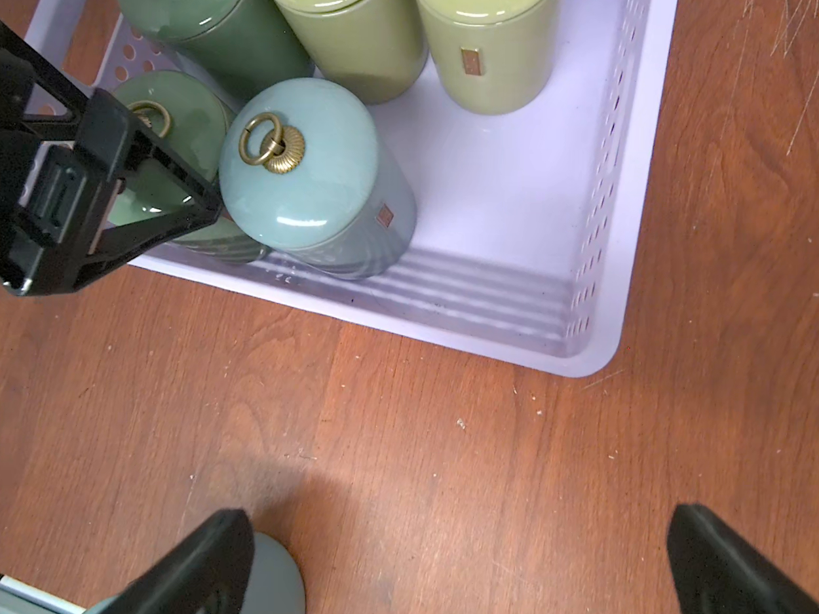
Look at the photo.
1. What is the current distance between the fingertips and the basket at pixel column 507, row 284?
Distance is 0.183m.
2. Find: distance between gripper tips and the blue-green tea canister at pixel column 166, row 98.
My estimate: 0.231m.
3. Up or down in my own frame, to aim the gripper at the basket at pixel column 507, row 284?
Move down.
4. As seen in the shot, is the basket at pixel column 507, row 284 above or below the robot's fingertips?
The basket at pixel column 507, row 284 appears above the robot's fingertips in the shot.
